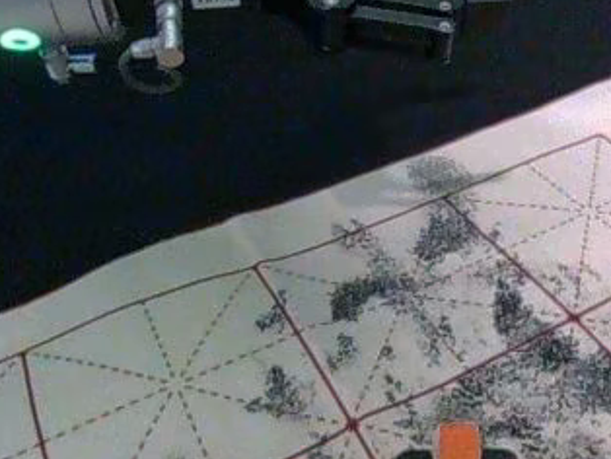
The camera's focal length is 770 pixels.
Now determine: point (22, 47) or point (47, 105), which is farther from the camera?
point (47, 105)
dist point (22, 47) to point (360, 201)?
around 16.0 centimetres
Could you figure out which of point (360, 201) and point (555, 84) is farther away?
point (555, 84)
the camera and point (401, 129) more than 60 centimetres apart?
no
